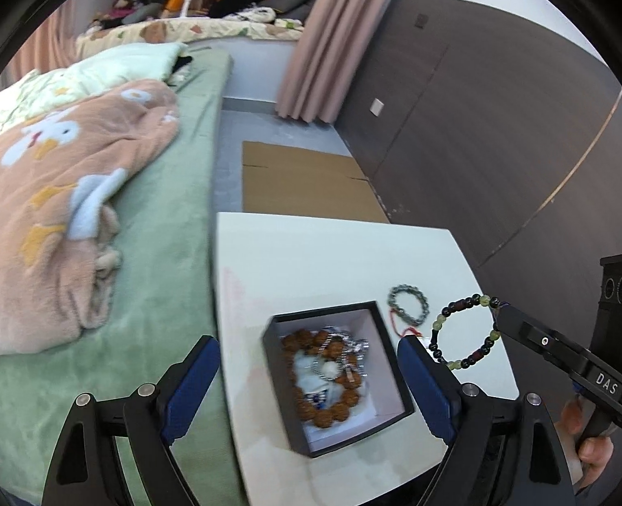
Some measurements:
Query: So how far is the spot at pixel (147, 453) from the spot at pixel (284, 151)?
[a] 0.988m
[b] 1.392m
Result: [b]
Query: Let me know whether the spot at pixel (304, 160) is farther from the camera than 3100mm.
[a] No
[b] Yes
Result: [a]
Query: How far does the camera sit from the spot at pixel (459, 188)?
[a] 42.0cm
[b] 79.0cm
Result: [b]
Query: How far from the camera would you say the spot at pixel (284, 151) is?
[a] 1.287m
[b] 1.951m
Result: [a]
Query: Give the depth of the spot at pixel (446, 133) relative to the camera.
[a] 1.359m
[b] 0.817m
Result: [b]
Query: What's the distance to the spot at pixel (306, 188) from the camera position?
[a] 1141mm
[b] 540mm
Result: [a]
